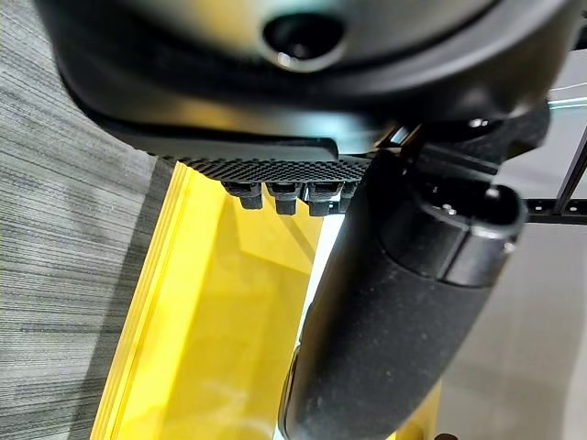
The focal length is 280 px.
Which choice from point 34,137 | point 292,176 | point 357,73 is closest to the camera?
point 357,73

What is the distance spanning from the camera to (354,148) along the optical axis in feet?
0.212

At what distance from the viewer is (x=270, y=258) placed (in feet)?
2.117

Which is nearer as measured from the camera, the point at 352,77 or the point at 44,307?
the point at 352,77

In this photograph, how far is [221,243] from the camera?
53.7cm

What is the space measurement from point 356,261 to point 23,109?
0.649m

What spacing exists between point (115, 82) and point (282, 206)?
0.478 ft

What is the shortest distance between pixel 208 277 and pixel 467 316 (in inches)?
20.31

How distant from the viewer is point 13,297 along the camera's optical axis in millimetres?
460

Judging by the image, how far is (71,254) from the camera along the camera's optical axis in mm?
521

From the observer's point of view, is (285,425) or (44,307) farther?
(44,307)

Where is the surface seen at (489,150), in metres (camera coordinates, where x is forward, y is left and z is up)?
(0.056, -0.037, 0.016)

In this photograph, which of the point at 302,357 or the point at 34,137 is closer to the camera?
the point at 302,357

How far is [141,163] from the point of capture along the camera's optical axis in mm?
600

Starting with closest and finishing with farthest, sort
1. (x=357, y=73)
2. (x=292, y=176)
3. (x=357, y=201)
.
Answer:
(x=357, y=73), (x=357, y=201), (x=292, y=176)

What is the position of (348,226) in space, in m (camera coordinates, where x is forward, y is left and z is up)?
(0.066, -0.010, 0.001)

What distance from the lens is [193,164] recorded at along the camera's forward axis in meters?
0.087

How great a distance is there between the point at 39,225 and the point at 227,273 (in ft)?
1.077

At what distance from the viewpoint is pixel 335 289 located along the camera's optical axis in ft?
0.216

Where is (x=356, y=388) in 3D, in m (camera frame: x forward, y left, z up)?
(0.069, -0.013, -0.039)

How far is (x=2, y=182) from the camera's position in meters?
0.439

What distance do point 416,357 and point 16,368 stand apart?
69.4 cm

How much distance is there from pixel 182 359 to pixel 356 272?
54.3cm
